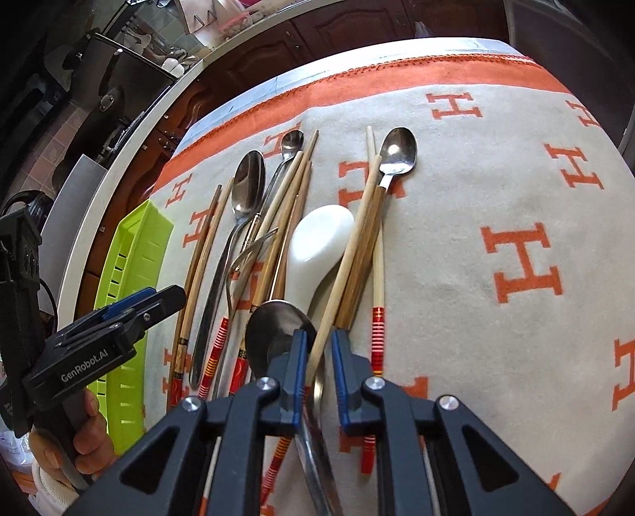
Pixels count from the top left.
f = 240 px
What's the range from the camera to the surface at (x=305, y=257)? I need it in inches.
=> 5.3 inches.
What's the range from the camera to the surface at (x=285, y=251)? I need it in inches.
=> 6.3 inches.
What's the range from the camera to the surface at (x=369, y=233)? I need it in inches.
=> 5.2 inches.
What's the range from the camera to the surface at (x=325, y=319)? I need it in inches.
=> 4.8 inches.
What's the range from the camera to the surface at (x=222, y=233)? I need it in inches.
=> 8.1 inches.
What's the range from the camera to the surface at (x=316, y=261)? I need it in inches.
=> 5.2 inches.
